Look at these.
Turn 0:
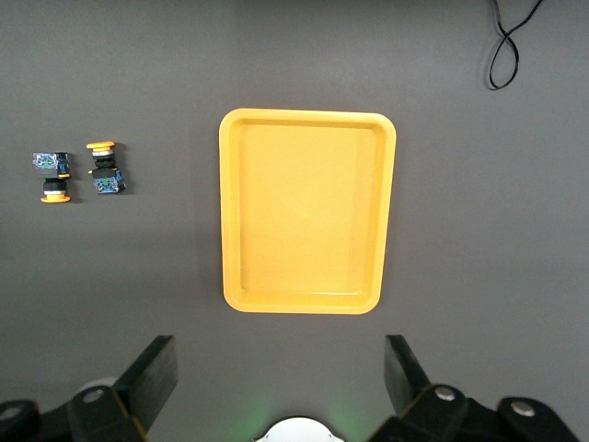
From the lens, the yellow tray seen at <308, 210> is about 59.1cm away.
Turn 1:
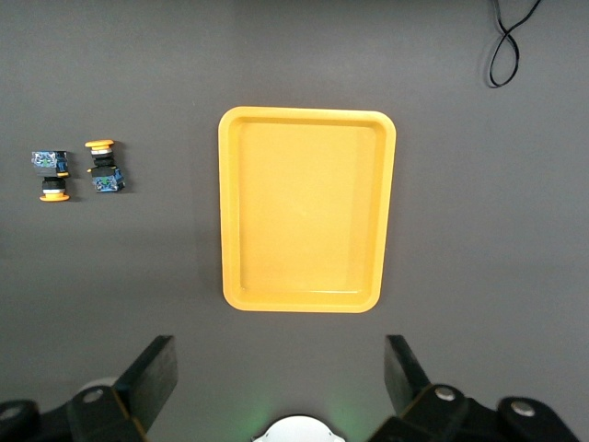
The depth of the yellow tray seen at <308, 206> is 58.8cm.
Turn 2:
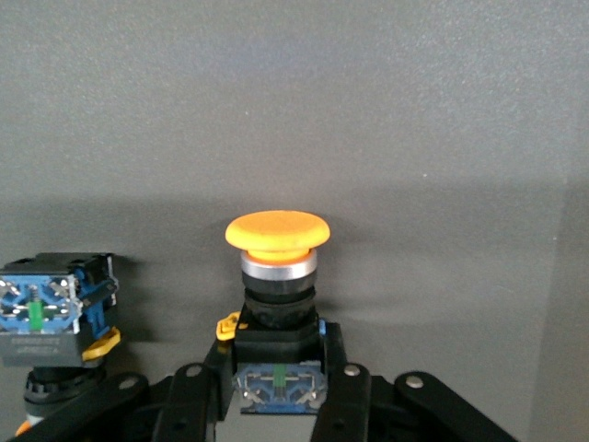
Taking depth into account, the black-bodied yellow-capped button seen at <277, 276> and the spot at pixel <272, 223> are 2.2cm apart.
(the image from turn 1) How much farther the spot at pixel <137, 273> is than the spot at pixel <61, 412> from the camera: 51.7cm.
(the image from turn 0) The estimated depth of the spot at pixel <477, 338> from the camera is 66.3cm.
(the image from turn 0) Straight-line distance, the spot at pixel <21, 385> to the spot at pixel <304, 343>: 55.2cm.
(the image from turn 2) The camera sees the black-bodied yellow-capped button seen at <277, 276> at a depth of 12.8cm.
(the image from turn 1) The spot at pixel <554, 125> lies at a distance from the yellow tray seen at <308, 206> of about 41.0cm.
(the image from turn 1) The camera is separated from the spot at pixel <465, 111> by 55.2cm.
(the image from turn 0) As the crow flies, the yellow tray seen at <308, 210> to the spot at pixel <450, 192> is 23.6cm.
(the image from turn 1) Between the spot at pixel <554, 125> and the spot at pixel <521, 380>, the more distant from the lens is the spot at pixel <521, 380>.
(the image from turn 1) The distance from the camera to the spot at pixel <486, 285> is 63.4cm.
